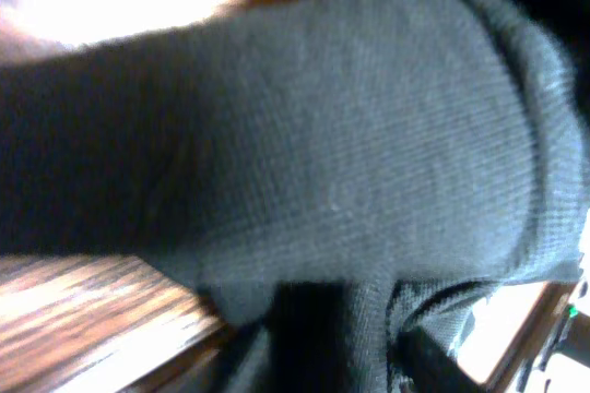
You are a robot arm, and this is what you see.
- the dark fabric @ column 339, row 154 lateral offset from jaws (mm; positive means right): +2
